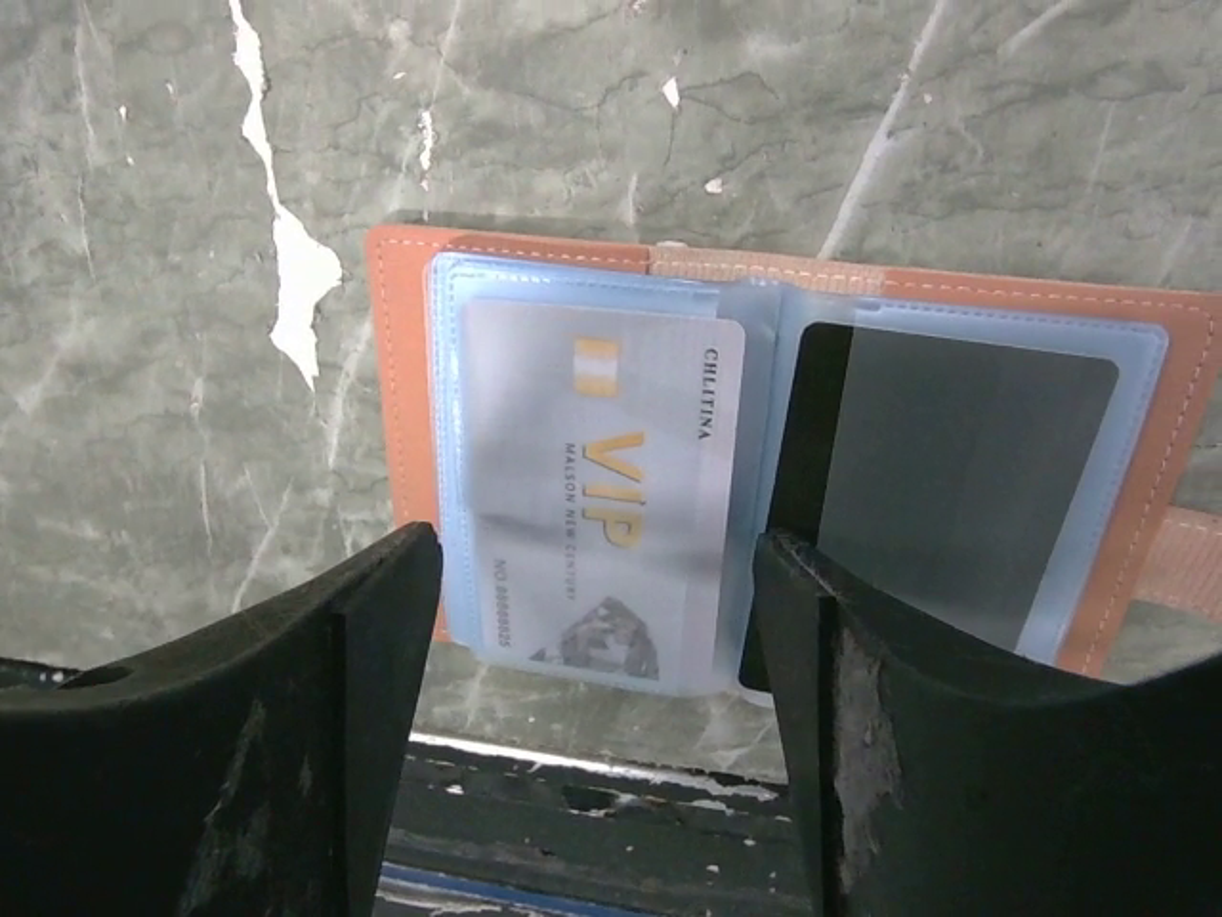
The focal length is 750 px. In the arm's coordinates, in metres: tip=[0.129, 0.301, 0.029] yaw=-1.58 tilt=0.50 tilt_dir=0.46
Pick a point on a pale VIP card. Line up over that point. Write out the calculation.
Pale VIP card: at (600, 411)
Where the gripper would land: (617, 523)
Error right in the picture ≈ -0.003 m
Error up in the picture ≈ 0.025 m
Picture right, in the arm's axes = (cos(yaw), sin(yaw)) = (cos(-1.58), sin(-1.58)) = (-0.009, -1.000)
Picture up, in the arm's axes = (-sin(yaw), cos(yaw)) = (1.000, -0.009)
Move = error right × picture right + error up × picture up = -0.003 × (-0.009, -1.000) + 0.025 × (1.000, -0.009) = (0.025, 0.003) m
Target = tip + move = (0.129, 0.301) + (0.025, 0.003) = (0.154, 0.304) m
Length of the move = √(0.025² + 0.003²) = 0.025 m
Lined up already (within 0.02 m)? 0.025 ≥ 0.02, so no
